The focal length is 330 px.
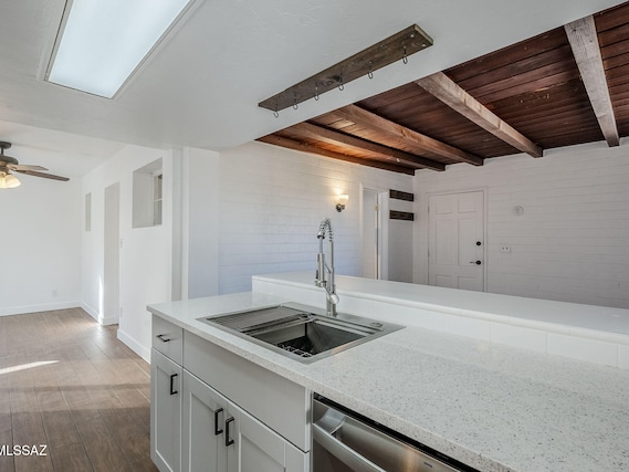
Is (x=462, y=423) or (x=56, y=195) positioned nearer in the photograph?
(x=462, y=423)

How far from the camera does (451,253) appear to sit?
5.23m

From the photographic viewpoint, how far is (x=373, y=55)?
1502mm

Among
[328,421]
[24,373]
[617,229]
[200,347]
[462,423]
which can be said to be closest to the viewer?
[462,423]

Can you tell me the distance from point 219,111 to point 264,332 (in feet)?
4.74

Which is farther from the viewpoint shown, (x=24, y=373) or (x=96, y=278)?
(x=96, y=278)

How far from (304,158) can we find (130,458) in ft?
10.5

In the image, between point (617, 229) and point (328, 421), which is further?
point (617, 229)

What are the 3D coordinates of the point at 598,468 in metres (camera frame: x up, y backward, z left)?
(-0.43, -0.63, -0.52)

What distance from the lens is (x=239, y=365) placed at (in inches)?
50.5

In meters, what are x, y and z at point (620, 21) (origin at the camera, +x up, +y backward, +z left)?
(1.11, -1.78, -1.59)

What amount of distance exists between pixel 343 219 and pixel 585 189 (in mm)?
2903

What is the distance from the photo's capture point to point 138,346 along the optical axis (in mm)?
3647

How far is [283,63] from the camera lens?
1586mm

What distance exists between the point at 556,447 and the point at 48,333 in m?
5.64

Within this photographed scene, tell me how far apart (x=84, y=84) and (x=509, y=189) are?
4.89 metres

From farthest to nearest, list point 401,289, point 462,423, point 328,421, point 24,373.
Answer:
point 24,373, point 401,289, point 328,421, point 462,423

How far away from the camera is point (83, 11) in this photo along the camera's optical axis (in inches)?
48.2

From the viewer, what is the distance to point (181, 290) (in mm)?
3010

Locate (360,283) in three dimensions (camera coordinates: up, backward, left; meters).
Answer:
(-0.30, -2.10, -0.29)

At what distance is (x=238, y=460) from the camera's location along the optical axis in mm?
1251

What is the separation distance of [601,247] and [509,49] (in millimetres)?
3165

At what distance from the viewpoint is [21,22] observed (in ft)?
4.02
